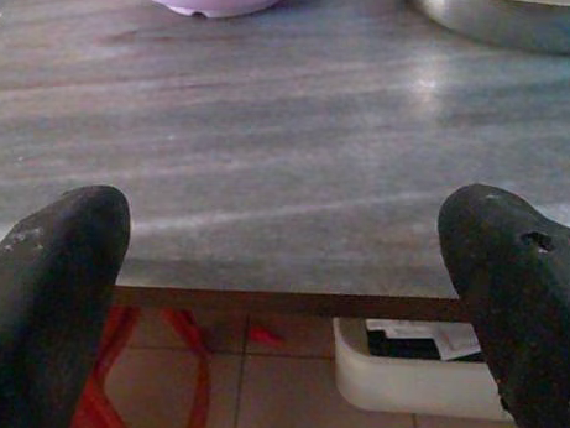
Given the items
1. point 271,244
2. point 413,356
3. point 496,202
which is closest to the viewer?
point 496,202

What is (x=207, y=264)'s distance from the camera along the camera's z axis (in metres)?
0.137

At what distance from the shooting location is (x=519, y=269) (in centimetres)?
7.7

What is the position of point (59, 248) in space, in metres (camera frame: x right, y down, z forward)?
(-0.033, 0.005, 0.072)

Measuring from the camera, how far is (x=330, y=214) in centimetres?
14.3

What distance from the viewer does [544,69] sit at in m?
0.187

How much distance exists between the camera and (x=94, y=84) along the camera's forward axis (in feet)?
0.627

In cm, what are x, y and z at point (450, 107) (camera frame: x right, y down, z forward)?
(5.7, -3.7, 17.4)

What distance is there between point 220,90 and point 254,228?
6.8 cm

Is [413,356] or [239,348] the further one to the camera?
[239,348]

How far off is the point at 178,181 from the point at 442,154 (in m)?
0.082

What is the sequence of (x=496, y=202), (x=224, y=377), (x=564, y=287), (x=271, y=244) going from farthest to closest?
(x=224, y=377) > (x=271, y=244) > (x=496, y=202) > (x=564, y=287)

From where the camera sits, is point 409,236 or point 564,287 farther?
point 409,236

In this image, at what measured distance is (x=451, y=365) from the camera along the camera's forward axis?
2.203 feet

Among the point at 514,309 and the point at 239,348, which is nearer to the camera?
the point at 514,309

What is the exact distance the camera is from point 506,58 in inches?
7.56

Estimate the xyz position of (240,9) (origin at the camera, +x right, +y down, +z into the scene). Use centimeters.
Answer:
(-2.0, -9.0, 21.5)

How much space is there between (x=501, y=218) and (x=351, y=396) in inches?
30.22

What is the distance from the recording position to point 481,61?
192 mm

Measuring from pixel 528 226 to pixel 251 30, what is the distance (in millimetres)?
165

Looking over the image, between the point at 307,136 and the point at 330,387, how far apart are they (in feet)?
2.401

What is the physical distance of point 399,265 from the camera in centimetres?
13.5

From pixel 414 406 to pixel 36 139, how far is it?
759 millimetres
